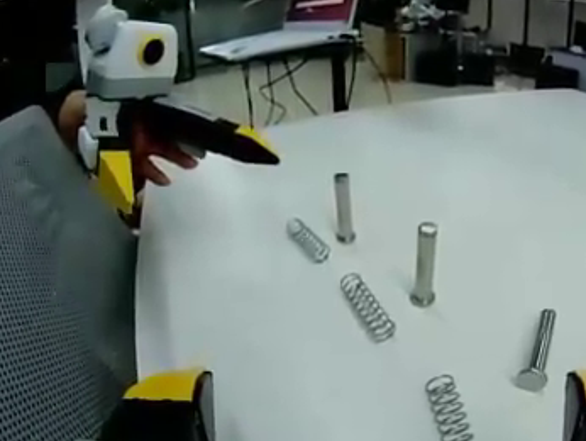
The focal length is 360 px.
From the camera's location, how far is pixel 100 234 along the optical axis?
0.308m

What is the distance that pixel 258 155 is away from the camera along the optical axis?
29.8 centimetres

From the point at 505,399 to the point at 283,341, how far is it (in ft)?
0.440

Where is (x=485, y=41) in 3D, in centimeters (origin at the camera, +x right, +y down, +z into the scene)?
(263.3, -264.0, 417.9)

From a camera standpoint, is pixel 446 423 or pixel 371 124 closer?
pixel 446 423

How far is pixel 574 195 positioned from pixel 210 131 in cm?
38.3

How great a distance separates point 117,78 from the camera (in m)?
0.255

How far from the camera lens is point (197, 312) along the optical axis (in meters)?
0.250

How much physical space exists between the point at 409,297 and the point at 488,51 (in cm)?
525.9

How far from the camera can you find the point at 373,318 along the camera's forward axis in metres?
0.217

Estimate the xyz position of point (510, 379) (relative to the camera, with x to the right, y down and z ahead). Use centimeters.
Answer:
(11.4, 8.8, 15.5)

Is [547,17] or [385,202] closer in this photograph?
[385,202]

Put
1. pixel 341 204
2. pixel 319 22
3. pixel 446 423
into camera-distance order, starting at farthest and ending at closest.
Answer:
pixel 319 22 > pixel 341 204 > pixel 446 423

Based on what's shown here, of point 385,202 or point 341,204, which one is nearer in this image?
point 341,204

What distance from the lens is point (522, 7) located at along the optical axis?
3.596 meters

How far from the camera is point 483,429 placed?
0.135 m

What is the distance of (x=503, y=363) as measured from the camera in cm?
16.5

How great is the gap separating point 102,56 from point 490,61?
5215 mm

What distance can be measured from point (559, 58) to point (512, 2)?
1.274 metres

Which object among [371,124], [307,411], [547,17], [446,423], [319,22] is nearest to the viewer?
[446,423]

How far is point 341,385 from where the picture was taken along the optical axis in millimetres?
180

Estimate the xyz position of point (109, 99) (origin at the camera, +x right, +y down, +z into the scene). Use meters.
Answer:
(-0.159, -0.098, 0.261)

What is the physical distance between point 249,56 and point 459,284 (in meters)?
0.520
